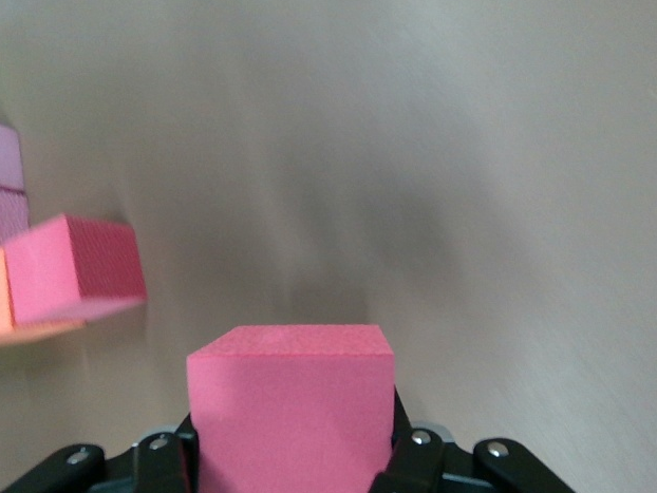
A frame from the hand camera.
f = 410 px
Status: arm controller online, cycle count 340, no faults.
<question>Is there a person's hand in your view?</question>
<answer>No, there isn't.</answer>
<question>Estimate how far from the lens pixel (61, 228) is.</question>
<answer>Approximately 0.265 m.</answer>
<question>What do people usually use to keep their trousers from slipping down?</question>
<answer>A belt</answer>
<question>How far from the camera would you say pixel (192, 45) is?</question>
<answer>Approximately 0.324 m.</answer>
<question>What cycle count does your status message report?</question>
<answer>The cycle count is 340.</answer>
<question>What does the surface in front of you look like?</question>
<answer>Plain, greyish and slightly shiny</answer>
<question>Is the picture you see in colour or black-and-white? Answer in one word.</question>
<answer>Colour</answer>
